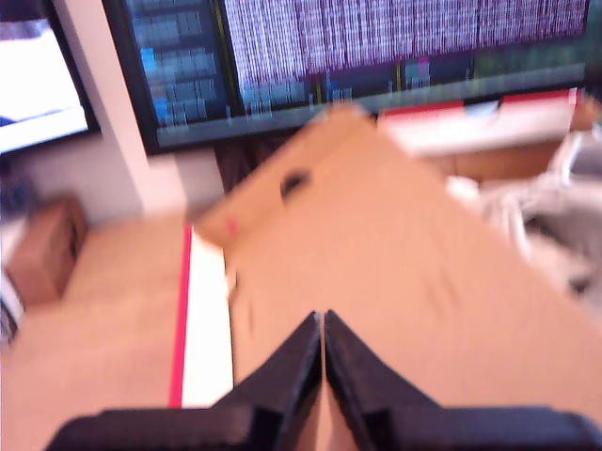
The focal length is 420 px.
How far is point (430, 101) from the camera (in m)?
0.43
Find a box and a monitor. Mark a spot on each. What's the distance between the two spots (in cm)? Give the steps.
Box: pixel (40, 265), depth ≈ 37.8 cm
Monitor: pixel (218, 70), depth ≈ 37.8 cm
Offset across the image ≈ 23.3 cm
Depth offset = 37.8 - 37.8 = 0.0 cm
Total distance = √(offset across the image² + depth offset²) = √(23.3² + 0.0²) = 23.3 cm
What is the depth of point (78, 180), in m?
0.50
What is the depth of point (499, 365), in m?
0.18
